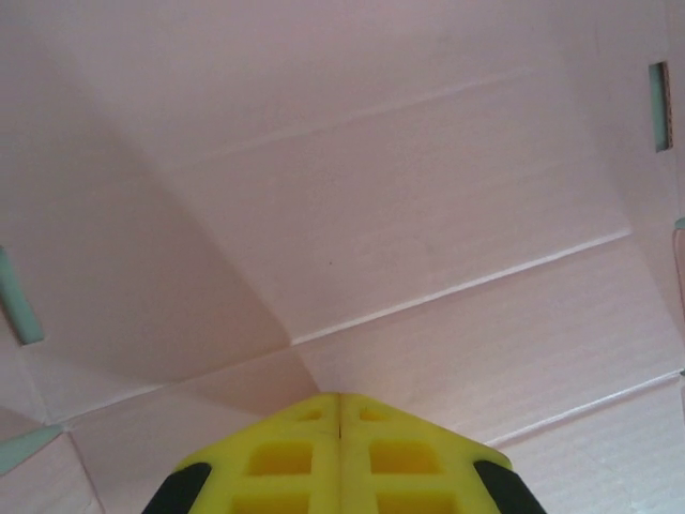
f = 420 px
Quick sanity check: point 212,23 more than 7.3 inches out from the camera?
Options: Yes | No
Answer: No
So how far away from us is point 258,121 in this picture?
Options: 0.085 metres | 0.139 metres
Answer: 0.085 metres
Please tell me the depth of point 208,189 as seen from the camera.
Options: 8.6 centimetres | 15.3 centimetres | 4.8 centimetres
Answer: 8.6 centimetres
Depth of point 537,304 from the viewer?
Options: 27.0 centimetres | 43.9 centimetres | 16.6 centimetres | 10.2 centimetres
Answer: 10.2 centimetres
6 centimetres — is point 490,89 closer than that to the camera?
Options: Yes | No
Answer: No
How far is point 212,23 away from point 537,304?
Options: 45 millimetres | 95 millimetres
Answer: 95 millimetres
